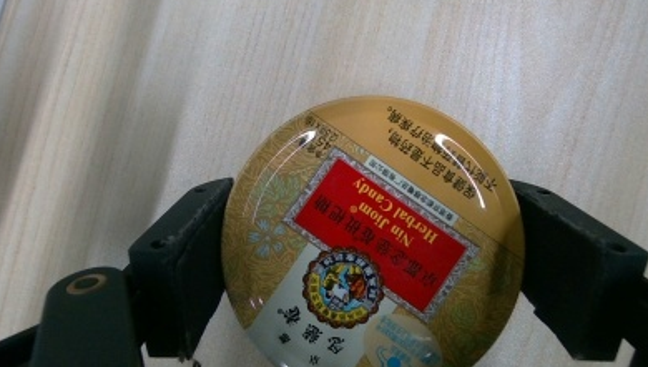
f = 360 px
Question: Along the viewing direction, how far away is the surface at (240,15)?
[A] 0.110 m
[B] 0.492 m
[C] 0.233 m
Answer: A

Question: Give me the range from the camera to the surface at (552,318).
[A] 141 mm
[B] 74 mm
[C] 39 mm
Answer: B

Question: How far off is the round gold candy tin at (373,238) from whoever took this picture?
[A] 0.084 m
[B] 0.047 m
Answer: A

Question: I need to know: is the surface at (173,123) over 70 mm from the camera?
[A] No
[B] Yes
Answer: B

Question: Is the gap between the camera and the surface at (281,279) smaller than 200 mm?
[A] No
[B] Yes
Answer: B

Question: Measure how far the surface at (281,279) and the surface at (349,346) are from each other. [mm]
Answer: 22 mm.

